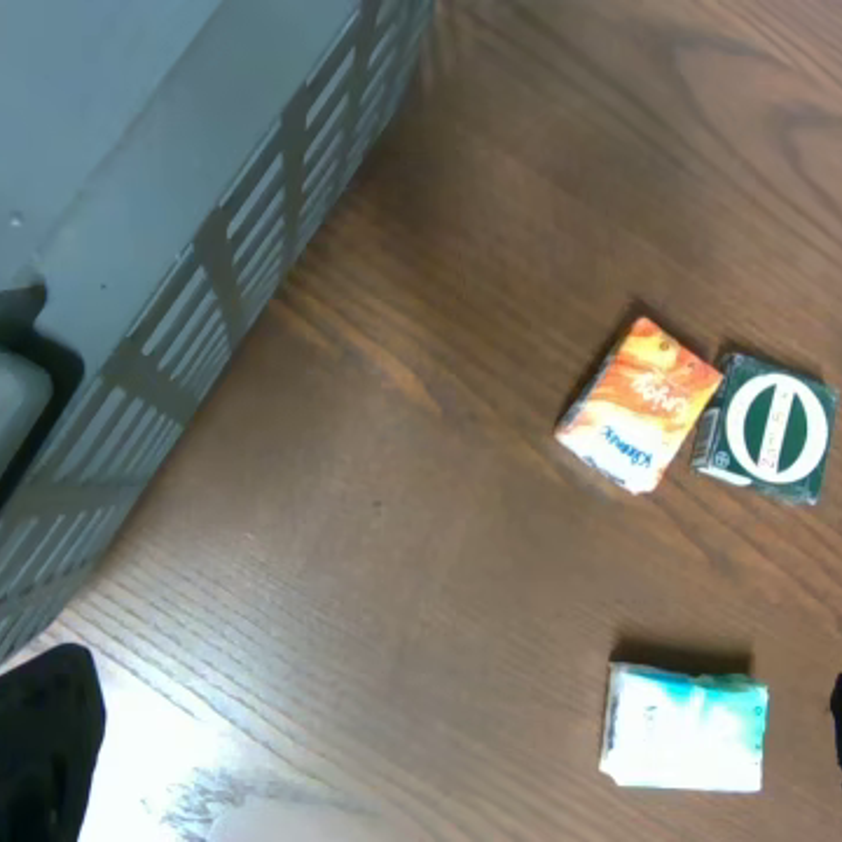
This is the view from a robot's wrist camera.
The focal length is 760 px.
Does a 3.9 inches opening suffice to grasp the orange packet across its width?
yes
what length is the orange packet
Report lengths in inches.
2.9 inches
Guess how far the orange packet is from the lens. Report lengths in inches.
14.5 inches
